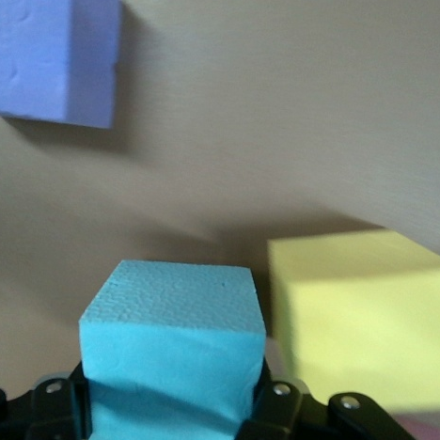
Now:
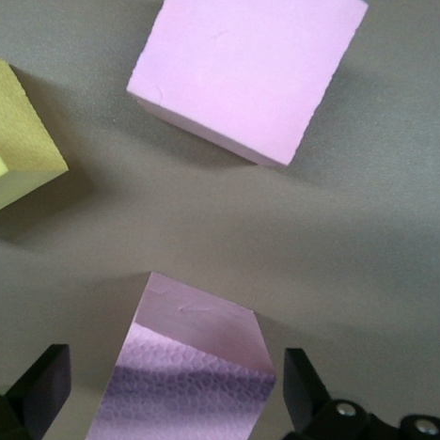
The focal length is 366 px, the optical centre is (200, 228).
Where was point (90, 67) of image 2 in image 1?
out of view
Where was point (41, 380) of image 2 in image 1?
on the gripper
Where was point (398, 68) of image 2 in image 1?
out of view
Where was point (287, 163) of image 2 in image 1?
out of view
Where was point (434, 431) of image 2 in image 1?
on the gripper
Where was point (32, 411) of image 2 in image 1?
on the gripper
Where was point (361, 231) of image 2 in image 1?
out of view
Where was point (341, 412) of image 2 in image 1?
on the gripper
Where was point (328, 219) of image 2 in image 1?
out of view
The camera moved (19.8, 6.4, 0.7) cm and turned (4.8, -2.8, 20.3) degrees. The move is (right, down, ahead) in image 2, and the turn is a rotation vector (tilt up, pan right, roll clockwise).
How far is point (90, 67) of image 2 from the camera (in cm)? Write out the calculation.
In image 1: out of view, so can't triangulate
Estimated depth ~ 18.0 cm
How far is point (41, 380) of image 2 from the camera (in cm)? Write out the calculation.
In image 1: it moves with the camera, so can't triangulate
Estimated depth ~ 12.5 cm
